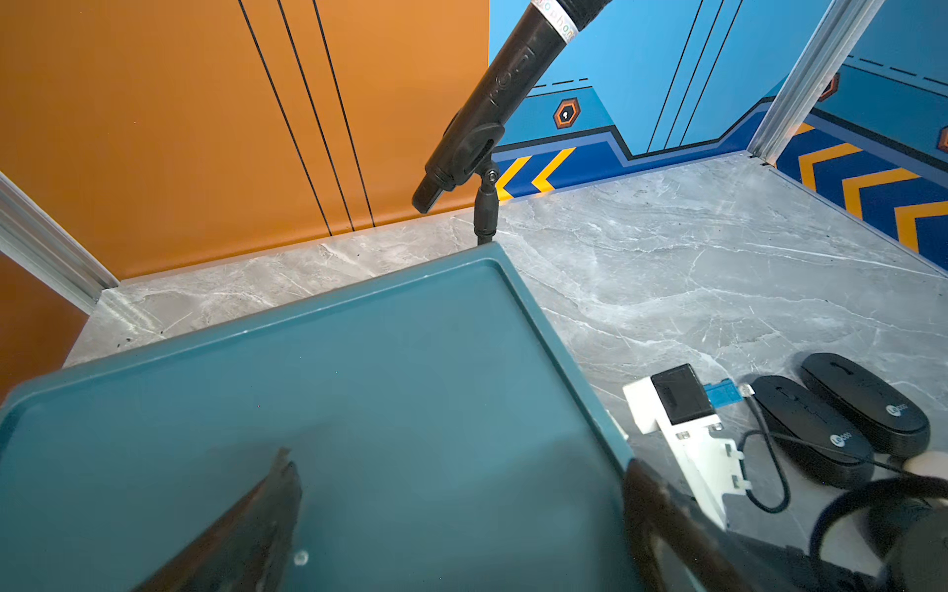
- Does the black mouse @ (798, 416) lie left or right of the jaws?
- Right for the black mouse @ (798, 416).
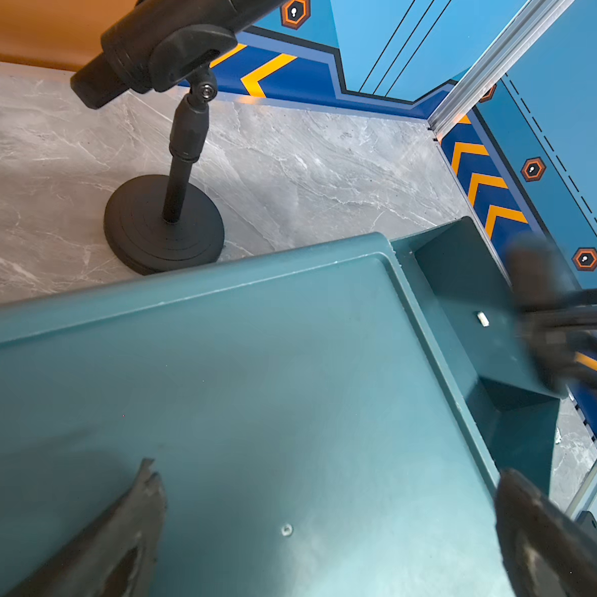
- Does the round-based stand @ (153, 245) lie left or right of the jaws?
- Left for the round-based stand @ (153, 245).
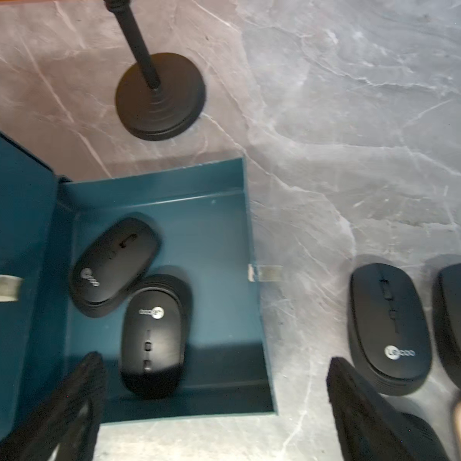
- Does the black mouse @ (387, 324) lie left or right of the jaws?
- Right for the black mouse @ (387, 324).
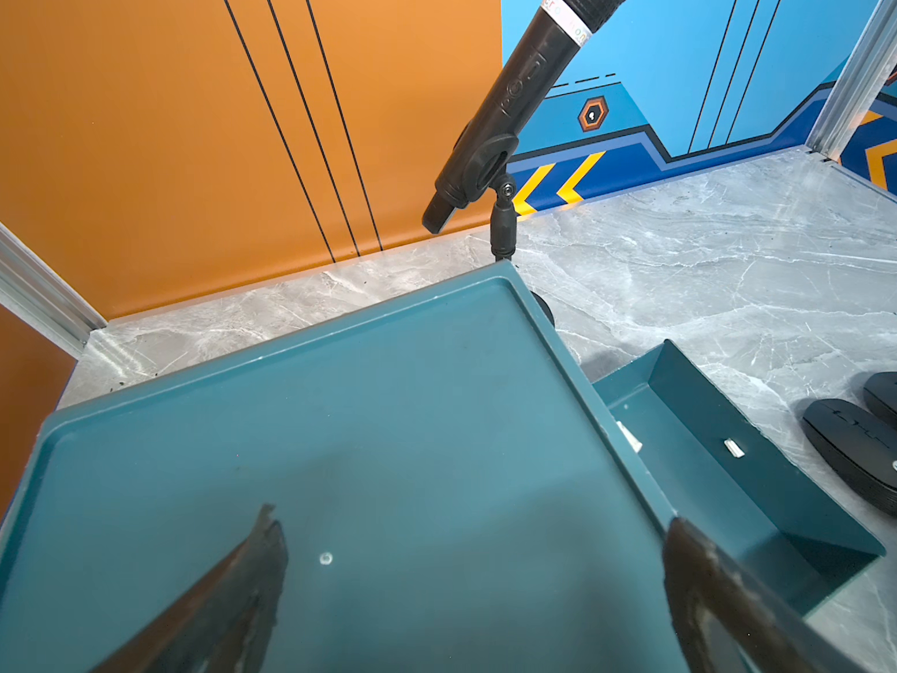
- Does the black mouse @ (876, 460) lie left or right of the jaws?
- Right for the black mouse @ (876, 460).
